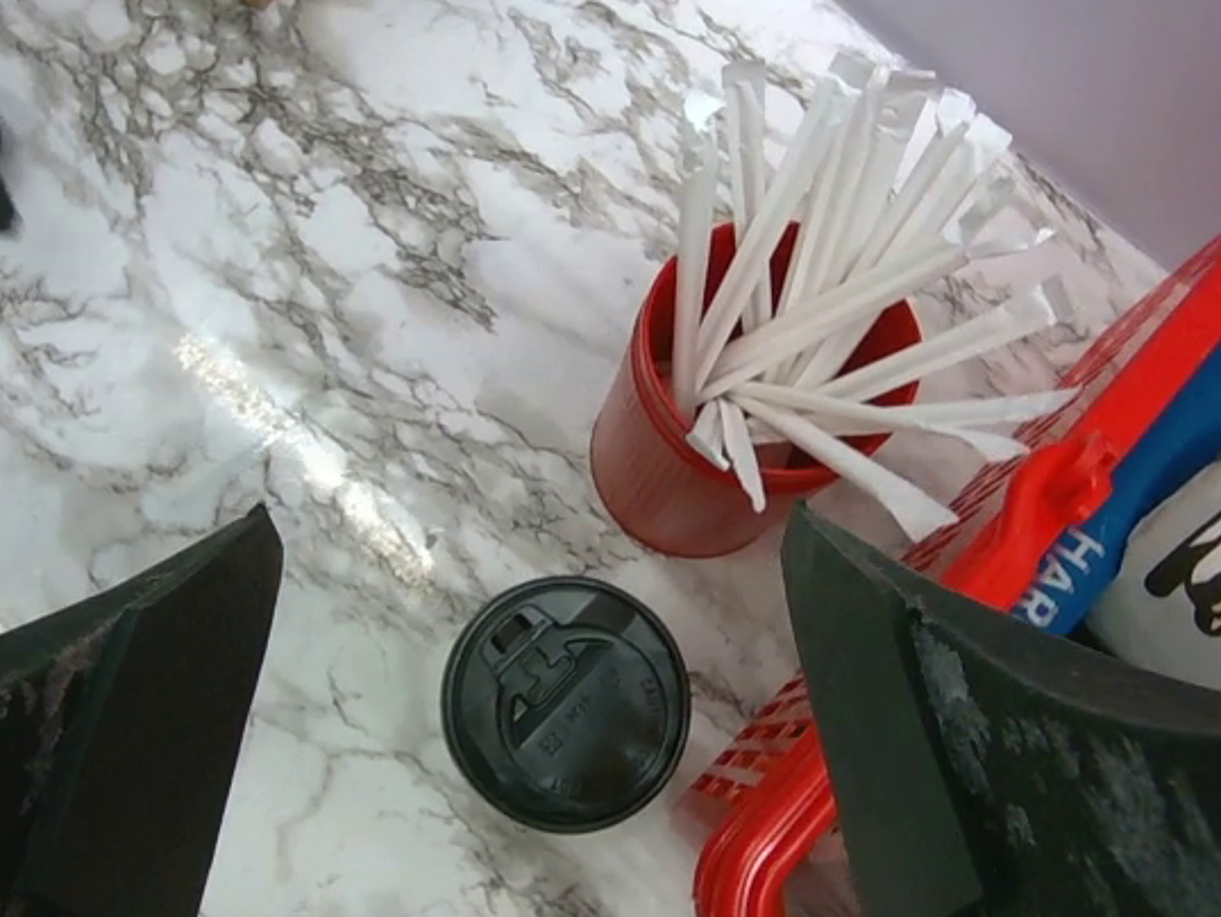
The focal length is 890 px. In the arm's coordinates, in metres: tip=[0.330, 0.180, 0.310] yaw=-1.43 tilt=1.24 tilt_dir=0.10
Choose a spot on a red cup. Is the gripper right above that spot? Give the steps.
Red cup: pixel (686, 507)
Spot straight below the gripper: (491, 658)
Error right in the picture: about 0.081 m
Error up in the picture: about 0.064 m
Picture right, in the arm's axes = (cos(yaw), sin(yaw)) = (cos(-1.43), sin(-1.43)) = (0.140, -0.990)
Picture up, in the arm's axes = (-sin(yaw), cos(yaw)) = (0.990, 0.140)
Move = error right * picture right + error up * picture up = 0.081 * (0.140, -0.990) + 0.064 * (0.990, 0.140) = (0.075, -0.071) m
New position = tip + move = (0.330, 0.180) + (0.075, -0.071) = (0.405, 0.109) m
Distance to move = sqrt(0.075^2 + (-0.071)^2) = 0.103 m
Lined up (within 0.02 m)? 0.103 >= 0.02, so no
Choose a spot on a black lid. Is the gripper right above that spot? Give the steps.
Black lid: pixel (566, 688)
Spot straight below the gripper: (491, 658)
Error right in the picture: about 0.027 m
Error up in the picture: about -0.010 m
Picture right, in the arm's axes = (cos(yaw), sin(yaw)) = (cos(-1.43), sin(-1.43)) = (0.140, -0.990)
Picture up, in the arm's axes = (-sin(yaw), cos(yaw)) = (0.990, 0.140)
Move = error right * picture right + error up * picture up = 0.027 * (0.140, -0.990) + (-0.010) * (0.990, 0.140) = (-0.006, -0.028) m
New position = tip + move = (0.330, 0.180) + (-0.006, -0.028) = (0.324, 0.152) m
Distance to move = sqrt((-0.006)^2 + (-0.028)^2) = 0.029 m
Lined up (within 0.02 m)? 0.029 >= 0.02, so no
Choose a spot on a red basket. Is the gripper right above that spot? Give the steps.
Red basket: pixel (768, 800)
Spot straight below the gripper: (491, 658)
Error right in the picture: about 0.059 m
Error up in the picture: about -0.044 m
Picture right, in the arm's axes = (cos(yaw), sin(yaw)) = (cos(-1.43), sin(-1.43)) = (0.140, -0.990)
Picture up, in the arm's axes = (-sin(yaw), cos(yaw)) = (0.990, 0.140)
Move = error right * picture right + error up * picture up = 0.059 * (0.140, -0.990) + (-0.044) * (0.990, 0.140) = (-0.035, -0.065) m
New position = tip + move = (0.330, 0.180) + (-0.035, -0.065) = (0.295, 0.115) m
Distance to move = sqrt((-0.035)^2 + (-0.065)^2) = 0.074 m
Lined up (within 0.02 m)? 0.074 >= 0.02, so no
